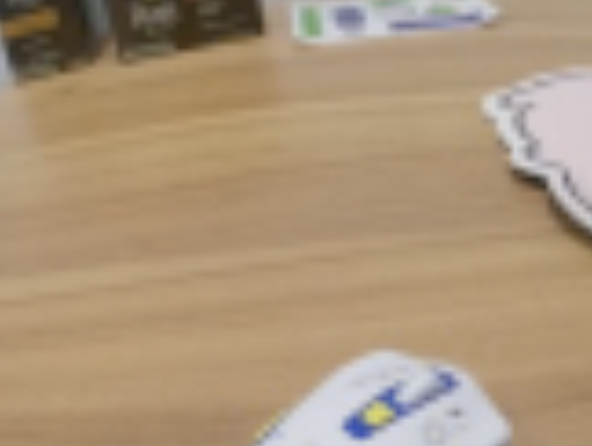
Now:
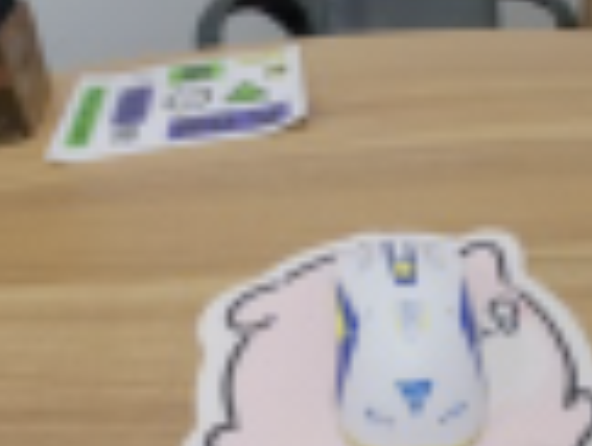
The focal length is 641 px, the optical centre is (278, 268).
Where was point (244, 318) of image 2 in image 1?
[516, 103]
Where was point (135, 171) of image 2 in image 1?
[370, 52]
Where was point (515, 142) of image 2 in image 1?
out of view
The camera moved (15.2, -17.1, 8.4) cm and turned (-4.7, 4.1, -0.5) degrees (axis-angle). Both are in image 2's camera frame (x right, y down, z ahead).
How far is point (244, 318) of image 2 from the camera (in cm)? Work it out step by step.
In image 1: (516, 103)
Lens distortion: too large to triangulate
Depth ≈ 32.7 cm
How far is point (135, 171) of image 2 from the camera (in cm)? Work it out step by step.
In image 1: (370, 52)
Lens distortion: too large to triangulate
Depth ≈ 44.5 cm
